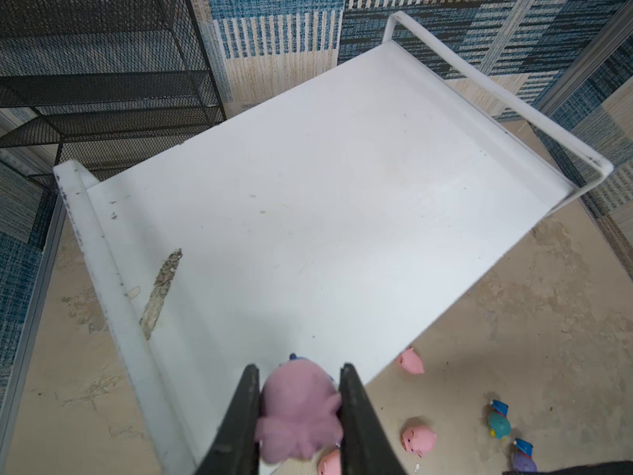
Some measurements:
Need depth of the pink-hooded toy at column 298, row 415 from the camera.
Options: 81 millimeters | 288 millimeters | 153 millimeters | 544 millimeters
81 millimeters
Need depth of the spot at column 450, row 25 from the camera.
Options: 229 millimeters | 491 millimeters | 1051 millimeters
491 millimeters
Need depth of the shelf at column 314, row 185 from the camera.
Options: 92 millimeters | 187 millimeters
187 millimeters
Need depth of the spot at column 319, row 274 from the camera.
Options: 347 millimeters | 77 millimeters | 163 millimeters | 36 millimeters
163 millimeters
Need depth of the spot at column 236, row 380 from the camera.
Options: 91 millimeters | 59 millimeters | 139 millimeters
139 millimeters
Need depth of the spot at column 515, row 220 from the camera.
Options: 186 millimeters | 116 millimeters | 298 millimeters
186 millimeters
